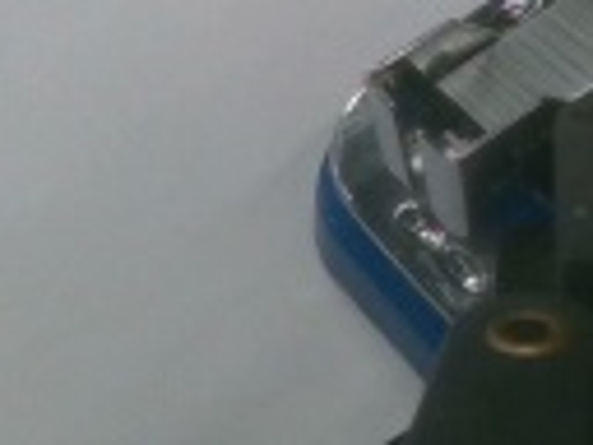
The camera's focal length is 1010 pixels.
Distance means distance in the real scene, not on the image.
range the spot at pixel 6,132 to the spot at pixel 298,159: 2 in
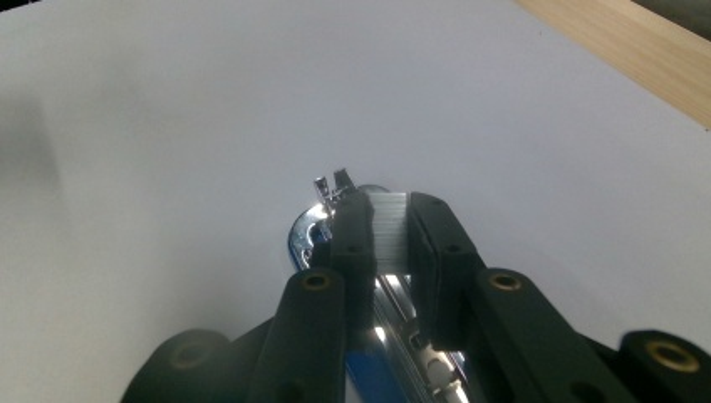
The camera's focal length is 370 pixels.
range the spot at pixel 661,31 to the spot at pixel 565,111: 6 in
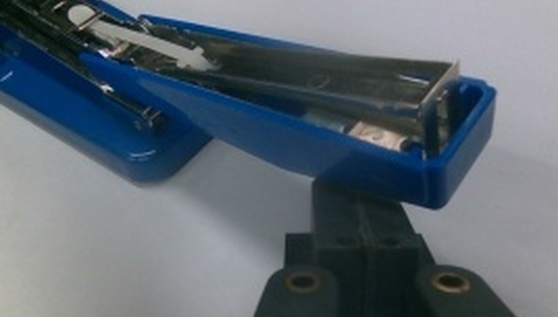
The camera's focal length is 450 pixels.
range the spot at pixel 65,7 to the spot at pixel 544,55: 7 in
